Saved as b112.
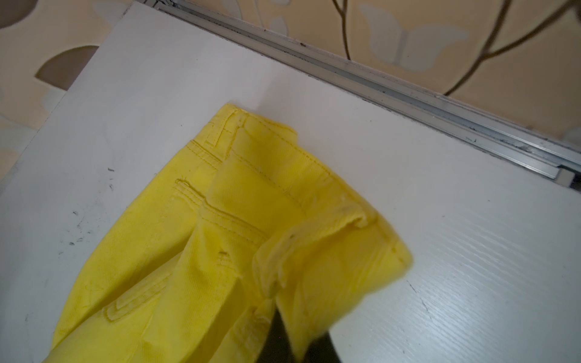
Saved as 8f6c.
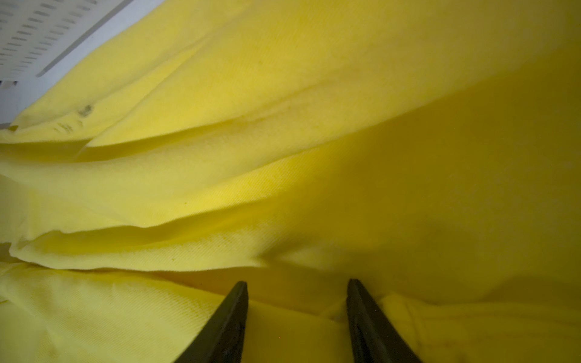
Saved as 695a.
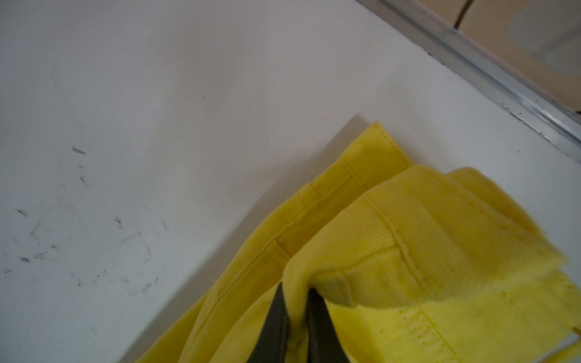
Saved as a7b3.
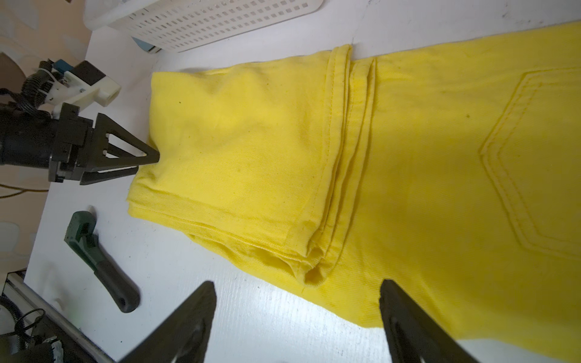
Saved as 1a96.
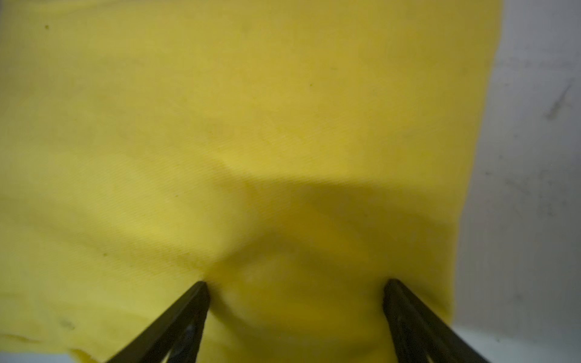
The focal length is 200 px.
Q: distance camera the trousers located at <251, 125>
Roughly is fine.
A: 9 cm
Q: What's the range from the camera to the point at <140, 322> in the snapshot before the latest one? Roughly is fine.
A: 28 cm
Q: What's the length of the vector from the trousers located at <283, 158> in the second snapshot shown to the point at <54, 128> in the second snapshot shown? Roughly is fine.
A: 18 cm
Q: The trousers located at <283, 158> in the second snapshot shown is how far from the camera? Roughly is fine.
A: 10 cm
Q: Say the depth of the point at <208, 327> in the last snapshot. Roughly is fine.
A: 11 cm
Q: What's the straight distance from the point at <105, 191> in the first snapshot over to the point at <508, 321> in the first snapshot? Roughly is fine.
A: 42 cm
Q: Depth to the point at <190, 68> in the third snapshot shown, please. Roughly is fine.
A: 16 cm
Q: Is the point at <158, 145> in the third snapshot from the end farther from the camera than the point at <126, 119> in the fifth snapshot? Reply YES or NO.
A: YES
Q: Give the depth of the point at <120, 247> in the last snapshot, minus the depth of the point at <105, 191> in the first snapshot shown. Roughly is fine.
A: -17 cm
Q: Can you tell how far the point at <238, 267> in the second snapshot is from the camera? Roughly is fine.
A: 11 cm
